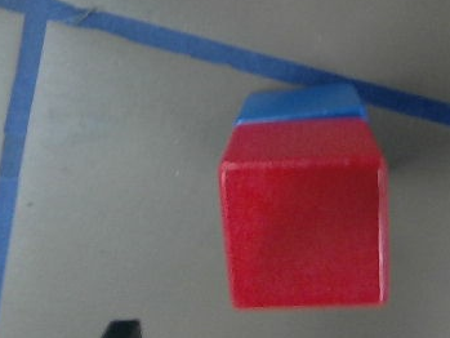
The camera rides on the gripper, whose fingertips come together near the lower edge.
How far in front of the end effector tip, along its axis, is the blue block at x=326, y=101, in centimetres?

8.0 cm

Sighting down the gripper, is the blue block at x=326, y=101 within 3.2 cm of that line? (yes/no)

no

